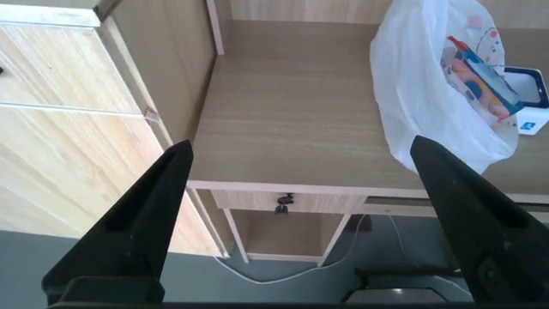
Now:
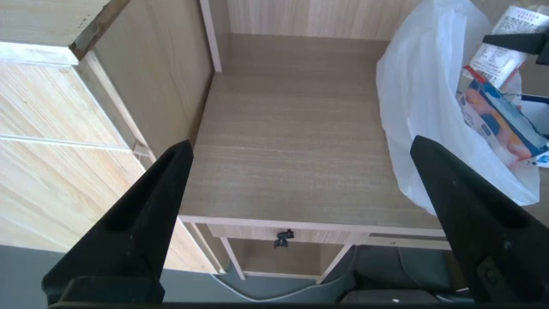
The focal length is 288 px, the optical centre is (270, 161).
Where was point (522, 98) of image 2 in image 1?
[506, 69]
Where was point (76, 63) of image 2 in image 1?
[98, 24]
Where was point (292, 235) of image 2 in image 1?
[291, 200]
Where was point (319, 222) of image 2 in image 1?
[317, 185]
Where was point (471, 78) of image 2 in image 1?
[455, 49]
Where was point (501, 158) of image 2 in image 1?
[485, 120]
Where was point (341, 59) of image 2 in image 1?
[337, 42]
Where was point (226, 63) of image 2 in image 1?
[228, 47]
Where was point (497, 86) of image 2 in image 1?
[480, 55]
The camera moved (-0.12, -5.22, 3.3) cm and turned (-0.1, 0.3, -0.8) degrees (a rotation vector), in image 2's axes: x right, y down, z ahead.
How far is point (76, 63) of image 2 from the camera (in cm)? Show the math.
Match in image 1: (98, 24)
Lens distortion: small
With the camera's turn undone = (98, 24) rotated by (0.1, -0.3, 0.8) degrees = (98, 21)
Parallax in y = 21 − 63 = -42 px
Pixels from centre = 21 − 161 = -140 px
Depth = (focal length × move down − pixels from centre × move ahead) / parallax = (288 × (-5.22) − (-140) × 3.3) / (-42) = (-1503.36 − (-462)) / (-42) = -1041.36 / (-42) = 24.8 cm
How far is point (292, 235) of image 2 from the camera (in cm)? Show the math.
Match in image 1: (291, 200)
Lens distortion: small
With the camera's turn undone = (291, 200) rotated by (0.1, -0.3, 0.8) degrees = (289, 200)
Parallax in y = 200 − 235 = -35 px
Pixels from centre = 200 − 161 = 39 px
Depth = (focal length × move down − pixels from centre × move ahead) / parallax = (288 × (-5.22) − 39 × 3.3) / (-35) = (-1503.36 − 128.7) / (-35) = -1632.06 / (-35) = 46.6 cm
